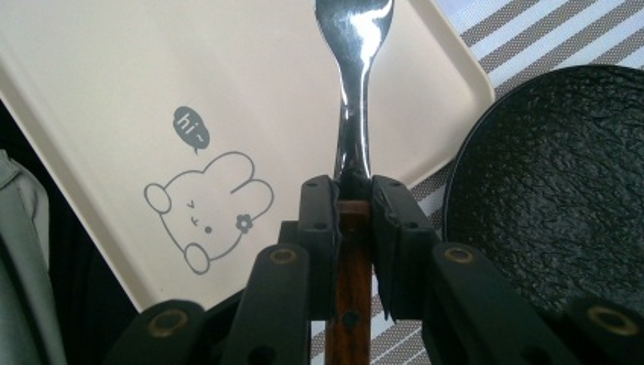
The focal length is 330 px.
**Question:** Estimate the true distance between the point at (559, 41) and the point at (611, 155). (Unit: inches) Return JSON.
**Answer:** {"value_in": 3.5}

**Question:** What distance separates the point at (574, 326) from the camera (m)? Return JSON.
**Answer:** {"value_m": 0.055}

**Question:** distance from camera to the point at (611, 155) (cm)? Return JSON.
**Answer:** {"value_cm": 22.0}

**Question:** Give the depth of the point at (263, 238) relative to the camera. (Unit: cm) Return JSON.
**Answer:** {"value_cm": 21.7}

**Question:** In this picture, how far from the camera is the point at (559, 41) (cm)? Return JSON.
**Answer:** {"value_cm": 23.5}

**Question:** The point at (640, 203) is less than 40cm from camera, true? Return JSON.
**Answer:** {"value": true}

